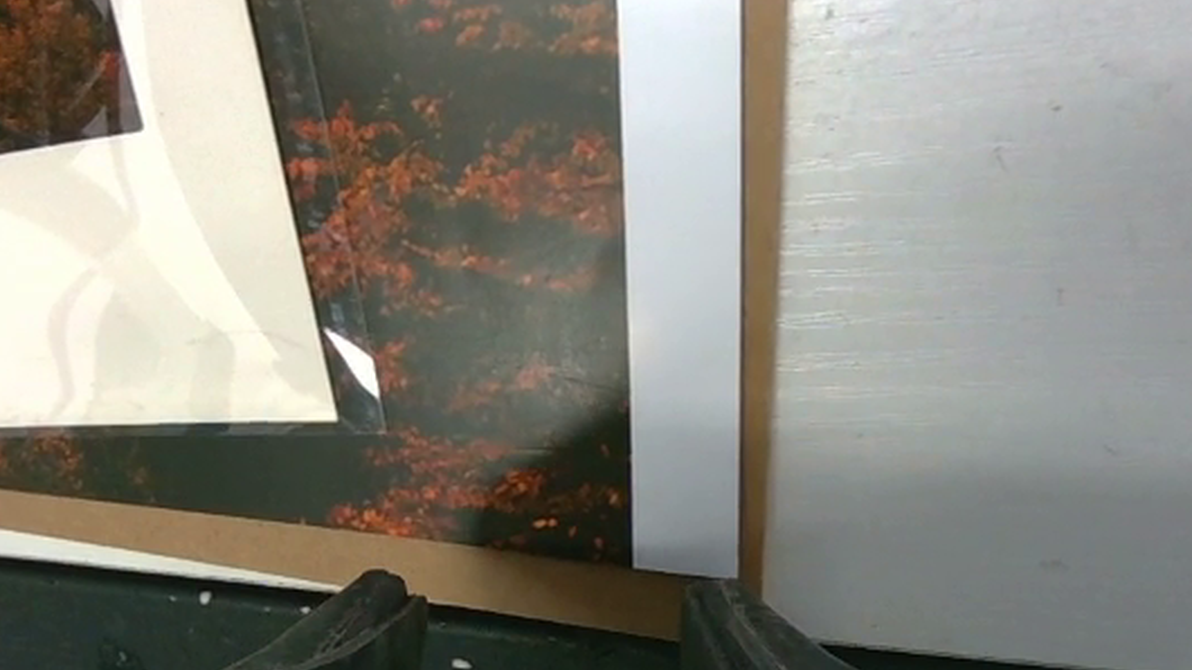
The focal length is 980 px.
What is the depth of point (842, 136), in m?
0.122
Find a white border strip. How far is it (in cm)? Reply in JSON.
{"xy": [696, 133], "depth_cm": 12.8}
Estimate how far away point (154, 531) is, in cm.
19.0
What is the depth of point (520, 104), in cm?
13.5
